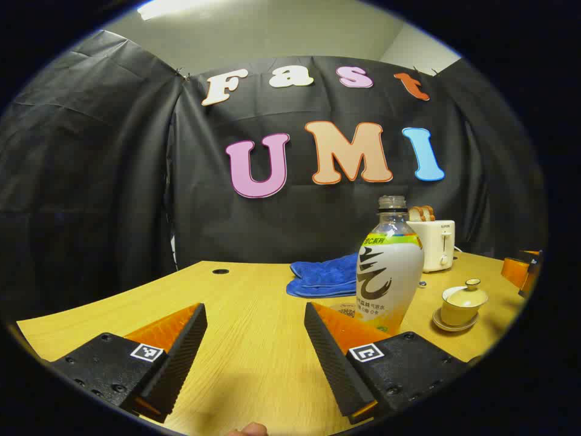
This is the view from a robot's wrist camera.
What is the distance between the camera and the pale wooden worktop located at 246,351? Tell me briefly. -> That's 20.8 centimetres.
Guess how far the spot at pixel 316,102 is from the lens. Tell me briefly. -> Roughly 75.7 centimetres.
how far between the spot at pixel 316,80 and the pale wooden worktop located at 246,351
Tell me briefly. -> roughly 117.5 centimetres
